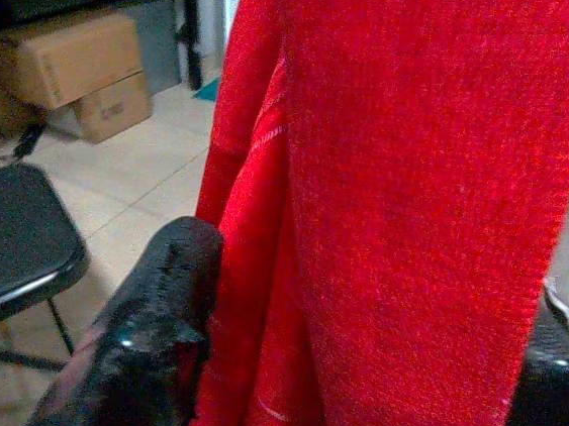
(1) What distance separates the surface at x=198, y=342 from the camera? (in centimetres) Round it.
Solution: That's 6 cm.
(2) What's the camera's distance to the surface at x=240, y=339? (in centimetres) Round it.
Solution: Close to 10 cm.
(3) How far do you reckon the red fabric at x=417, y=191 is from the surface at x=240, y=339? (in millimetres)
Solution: approx 63 mm
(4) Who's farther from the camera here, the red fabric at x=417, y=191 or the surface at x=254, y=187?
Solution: That would be the surface at x=254, y=187.
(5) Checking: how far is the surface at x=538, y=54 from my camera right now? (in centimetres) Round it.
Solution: Depth: 5 cm.
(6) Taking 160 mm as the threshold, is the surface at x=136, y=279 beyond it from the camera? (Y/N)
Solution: N
